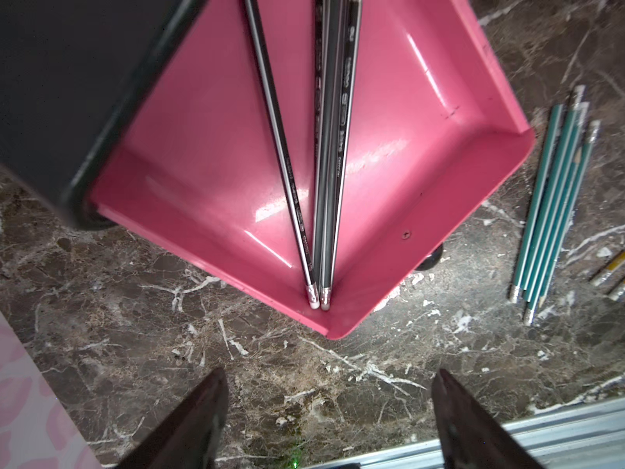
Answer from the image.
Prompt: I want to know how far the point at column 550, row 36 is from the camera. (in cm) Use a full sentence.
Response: Looking through the camera, the point at column 550, row 36 is about 22.1 cm away.

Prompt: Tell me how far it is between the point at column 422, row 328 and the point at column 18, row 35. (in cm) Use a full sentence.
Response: The actual distance between the point at column 422, row 328 and the point at column 18, row 35 is close to 35.1 cm.

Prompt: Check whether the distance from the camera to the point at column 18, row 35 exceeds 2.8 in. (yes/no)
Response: Yes

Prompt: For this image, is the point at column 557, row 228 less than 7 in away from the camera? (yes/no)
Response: No

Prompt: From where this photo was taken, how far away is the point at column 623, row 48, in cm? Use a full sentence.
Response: The estimated depth of the point at column 623, row 48 from the camera is 21.7 cm.

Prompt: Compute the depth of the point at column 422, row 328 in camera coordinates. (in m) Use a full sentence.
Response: The range from the camera to the point at column 422, row 328 is 0.303 m.

